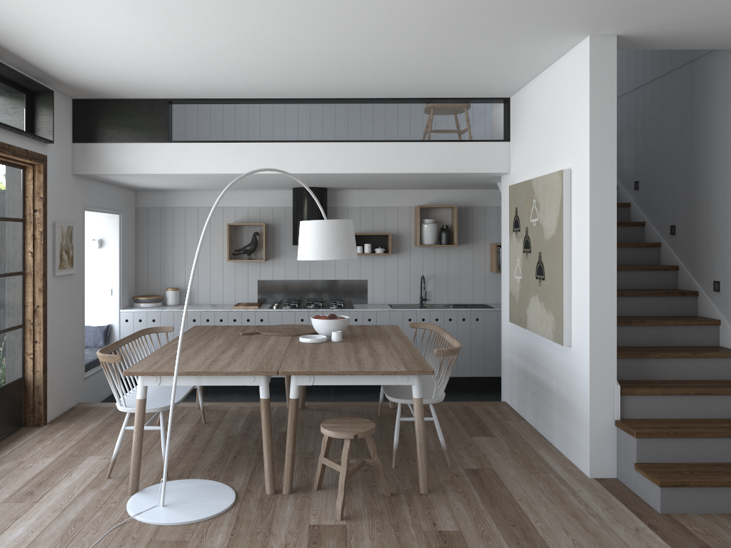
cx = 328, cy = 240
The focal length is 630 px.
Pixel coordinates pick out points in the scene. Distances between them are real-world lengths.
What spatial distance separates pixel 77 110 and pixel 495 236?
489 centimetres

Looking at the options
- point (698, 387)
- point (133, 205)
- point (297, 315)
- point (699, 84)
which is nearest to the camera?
point (698, 387)

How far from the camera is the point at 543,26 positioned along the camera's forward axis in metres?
3.89

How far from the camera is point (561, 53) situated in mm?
4440

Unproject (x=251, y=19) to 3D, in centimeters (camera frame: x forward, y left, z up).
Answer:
(375, 46, 131)

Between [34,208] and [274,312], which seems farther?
[274,312]

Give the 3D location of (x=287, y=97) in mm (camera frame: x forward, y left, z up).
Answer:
(5786, 387, 1311)

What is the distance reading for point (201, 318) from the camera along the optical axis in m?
7.15

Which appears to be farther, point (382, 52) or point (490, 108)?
point (490, 108)

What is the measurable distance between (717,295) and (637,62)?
2394 mm

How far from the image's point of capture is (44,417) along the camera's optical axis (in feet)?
17.2

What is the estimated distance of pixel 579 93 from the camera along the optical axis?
166 inches

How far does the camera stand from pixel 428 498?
3.74m

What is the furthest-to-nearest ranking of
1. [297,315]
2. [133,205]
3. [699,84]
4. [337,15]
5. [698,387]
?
[133,205] → [297,315] → [699,84] → [698,387] → [337,15]

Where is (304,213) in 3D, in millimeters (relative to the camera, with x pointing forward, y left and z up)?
(7308, 287, 307)

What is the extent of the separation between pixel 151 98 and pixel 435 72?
2.61 meters

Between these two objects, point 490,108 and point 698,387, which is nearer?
point 698,387

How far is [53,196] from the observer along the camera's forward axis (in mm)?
5431

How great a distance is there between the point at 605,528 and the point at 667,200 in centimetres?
309

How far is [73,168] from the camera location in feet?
19.1

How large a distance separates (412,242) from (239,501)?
456 centimetres

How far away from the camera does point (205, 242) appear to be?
772 centimetres

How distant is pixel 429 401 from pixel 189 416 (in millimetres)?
2317
